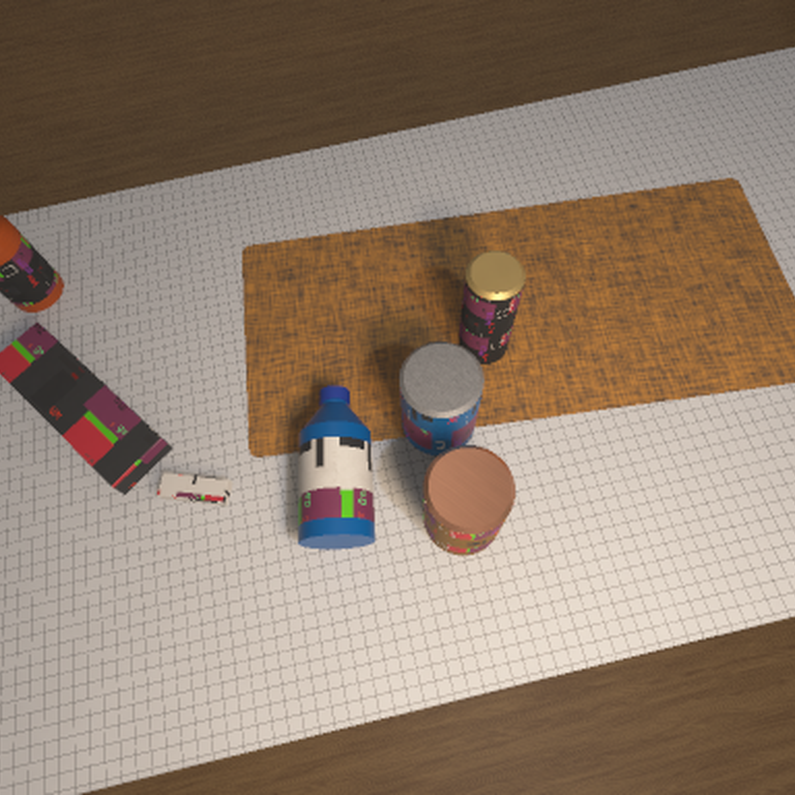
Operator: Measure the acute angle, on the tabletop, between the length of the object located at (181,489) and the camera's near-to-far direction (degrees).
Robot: 79 deg
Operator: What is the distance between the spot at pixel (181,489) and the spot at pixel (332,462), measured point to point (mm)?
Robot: 166 mm
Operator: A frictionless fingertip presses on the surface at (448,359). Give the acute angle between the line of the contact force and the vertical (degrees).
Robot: 0 deg
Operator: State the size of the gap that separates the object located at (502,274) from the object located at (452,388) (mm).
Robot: 40 mm
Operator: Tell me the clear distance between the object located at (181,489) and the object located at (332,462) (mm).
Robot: 76 mm
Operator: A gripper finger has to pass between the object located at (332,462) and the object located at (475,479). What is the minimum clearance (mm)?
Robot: 45 mm
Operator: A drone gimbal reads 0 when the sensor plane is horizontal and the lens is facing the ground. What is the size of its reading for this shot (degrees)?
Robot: 24 deg
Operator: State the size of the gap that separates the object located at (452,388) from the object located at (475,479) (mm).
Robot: 26 mm
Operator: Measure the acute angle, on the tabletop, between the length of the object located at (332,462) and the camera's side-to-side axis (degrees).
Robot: 87 deg
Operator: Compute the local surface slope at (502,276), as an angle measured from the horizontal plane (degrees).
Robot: 0 deg
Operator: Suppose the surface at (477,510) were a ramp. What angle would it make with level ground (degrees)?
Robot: 0 deg
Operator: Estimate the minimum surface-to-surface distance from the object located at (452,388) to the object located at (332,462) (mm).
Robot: 34 mm
